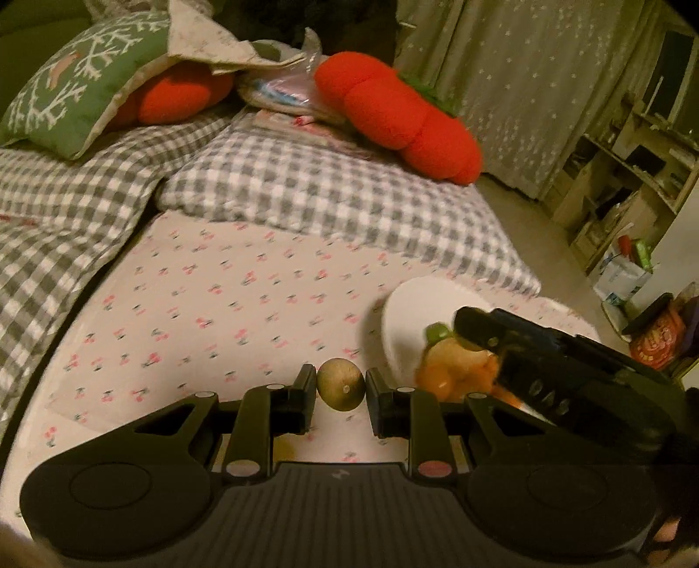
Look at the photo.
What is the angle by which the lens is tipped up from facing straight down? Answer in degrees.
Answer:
46 degrees
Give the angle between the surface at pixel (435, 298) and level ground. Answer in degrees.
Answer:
33 degrees
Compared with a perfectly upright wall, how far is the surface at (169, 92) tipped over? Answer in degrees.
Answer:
25 degrees
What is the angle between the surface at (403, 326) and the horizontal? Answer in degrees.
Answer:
37 degrees
